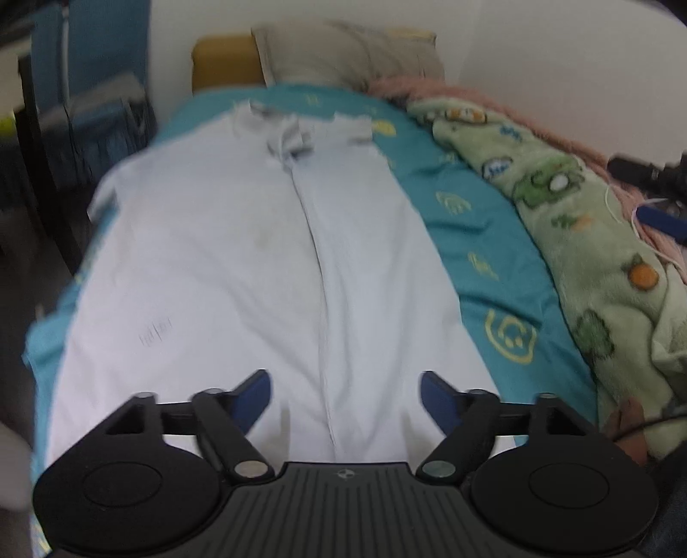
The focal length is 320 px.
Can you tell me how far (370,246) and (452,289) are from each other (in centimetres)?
10.1

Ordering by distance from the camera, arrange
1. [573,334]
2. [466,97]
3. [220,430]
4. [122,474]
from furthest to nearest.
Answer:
1. [466,97]
2. [573,334]
3. [220,430]
4. [122,474]

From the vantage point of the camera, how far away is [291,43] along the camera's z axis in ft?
2.503

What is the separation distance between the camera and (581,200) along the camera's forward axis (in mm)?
421

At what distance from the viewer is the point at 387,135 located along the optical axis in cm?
68.3

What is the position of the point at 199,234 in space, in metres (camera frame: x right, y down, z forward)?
(-0.165, -0.070, 0.322)

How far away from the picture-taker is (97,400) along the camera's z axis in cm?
19.1

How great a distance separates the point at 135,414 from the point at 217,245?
0.263 m

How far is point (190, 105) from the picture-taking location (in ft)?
2.166

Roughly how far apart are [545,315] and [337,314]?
305 millimetres

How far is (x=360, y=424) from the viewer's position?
22.3 centimetres

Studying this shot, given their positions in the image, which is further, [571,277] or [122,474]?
[571,277]

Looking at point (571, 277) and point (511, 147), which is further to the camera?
point (511, 147)

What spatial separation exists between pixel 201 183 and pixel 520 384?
0.467 m

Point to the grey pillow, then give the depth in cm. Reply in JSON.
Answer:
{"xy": [344, 54], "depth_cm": 81.4}

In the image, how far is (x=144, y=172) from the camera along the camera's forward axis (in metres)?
0.403

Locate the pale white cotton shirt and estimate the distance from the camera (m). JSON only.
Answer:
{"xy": [241, 258], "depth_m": 0.308}

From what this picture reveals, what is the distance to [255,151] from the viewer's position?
48.0 centimetres

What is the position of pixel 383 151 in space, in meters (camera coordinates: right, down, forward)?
(0.072, -0.299, 0.603)
